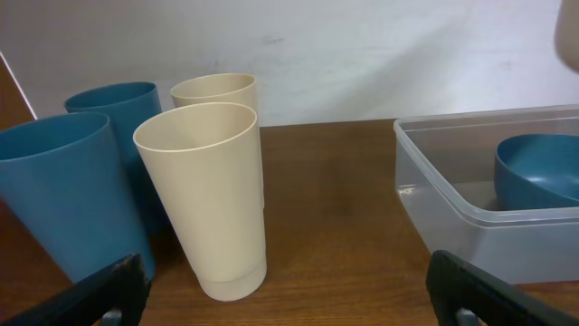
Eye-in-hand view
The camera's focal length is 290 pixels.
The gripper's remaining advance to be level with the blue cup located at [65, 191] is 0.11 m.
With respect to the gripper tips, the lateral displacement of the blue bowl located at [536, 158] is 0.31 m right.
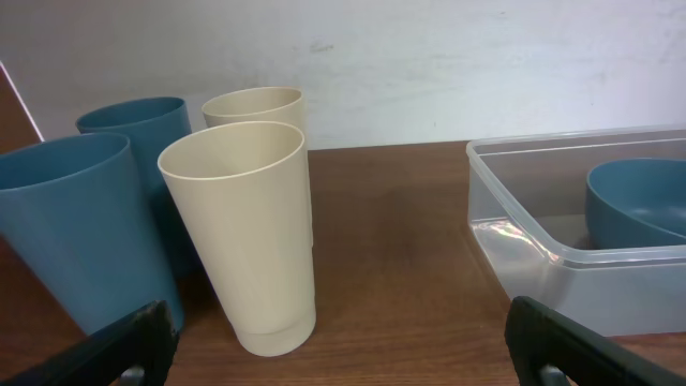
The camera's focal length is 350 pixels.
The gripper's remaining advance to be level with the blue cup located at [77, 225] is 0.11 m.
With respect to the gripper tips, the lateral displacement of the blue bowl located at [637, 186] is 0.31 m right.
